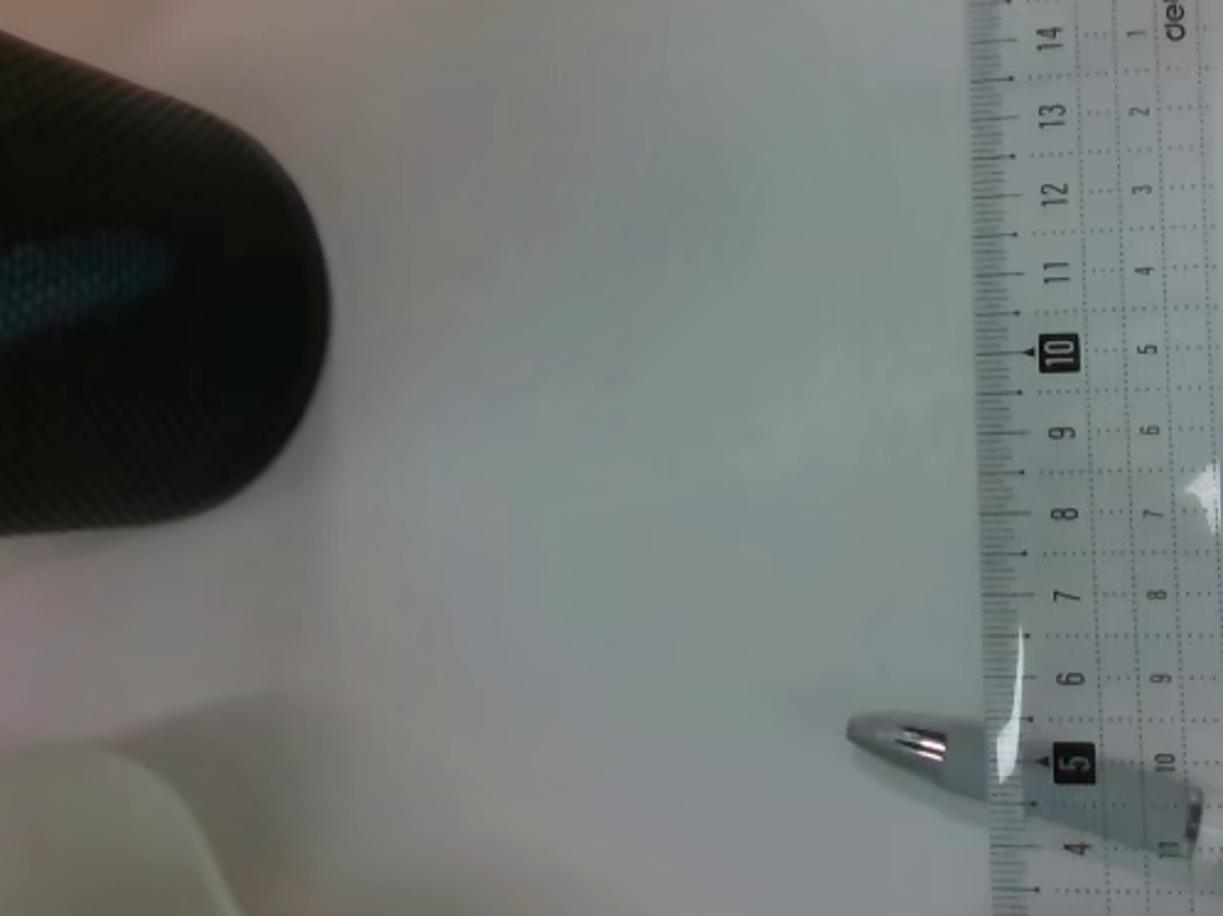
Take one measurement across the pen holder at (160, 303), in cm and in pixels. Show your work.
Physical size ≈ 7.0 cm
Opposite edges: (158, 94), (158, 519)
Size in the image = 519 − 94 = 425 px
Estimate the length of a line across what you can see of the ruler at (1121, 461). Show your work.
Physical size ≈ 3.7 cm
Opposite edges: (981, 467), (1219, 457)
Size in the image = √((1219 − 981)² + (467 − 457)²) = 238 px
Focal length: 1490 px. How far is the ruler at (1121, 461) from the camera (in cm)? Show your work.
Distance from the camera = focal length × physical size ÷ size in the image = 1490 × 3.7 ÷ 238 = 23.2 cm
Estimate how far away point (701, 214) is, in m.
0.255
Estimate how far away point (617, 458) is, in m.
0.257
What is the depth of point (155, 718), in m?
0.273
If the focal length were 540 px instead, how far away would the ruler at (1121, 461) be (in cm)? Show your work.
Distance from the camera = focal length × physical size ÷ size in the image = 540 × 3.7 ÷ 238 = 8.4 cm
